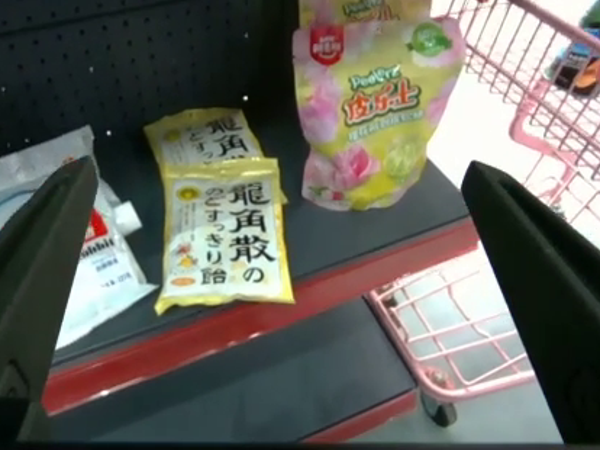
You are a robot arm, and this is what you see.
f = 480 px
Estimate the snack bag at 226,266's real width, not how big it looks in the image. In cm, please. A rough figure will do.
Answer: approx. 12cm
